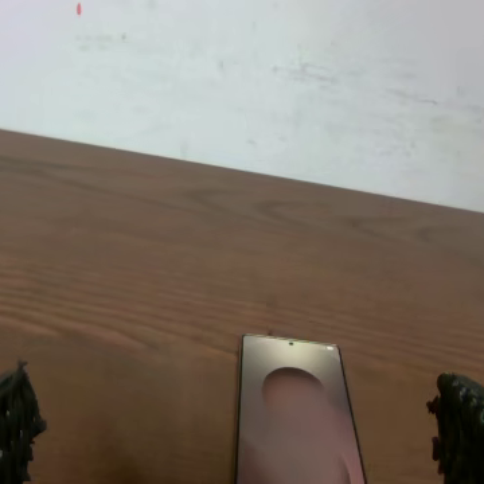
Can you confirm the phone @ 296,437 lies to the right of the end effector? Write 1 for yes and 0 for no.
1
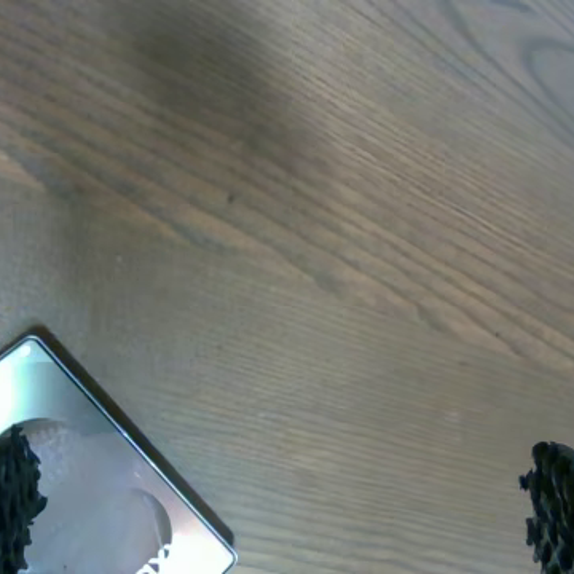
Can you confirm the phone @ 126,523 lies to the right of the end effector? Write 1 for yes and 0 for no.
0
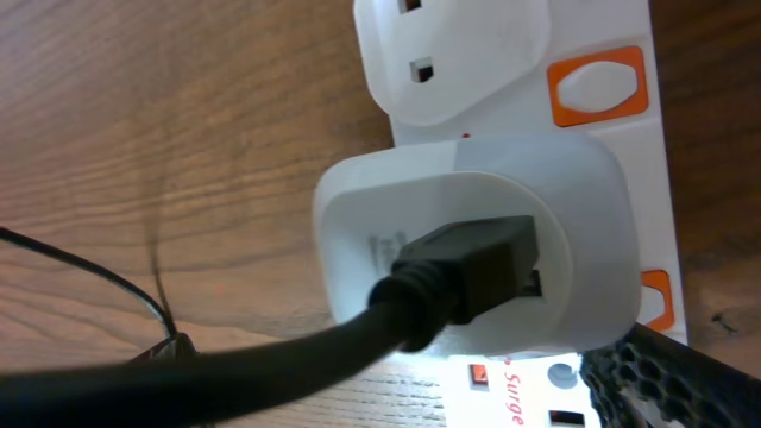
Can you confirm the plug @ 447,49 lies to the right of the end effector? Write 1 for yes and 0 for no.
1
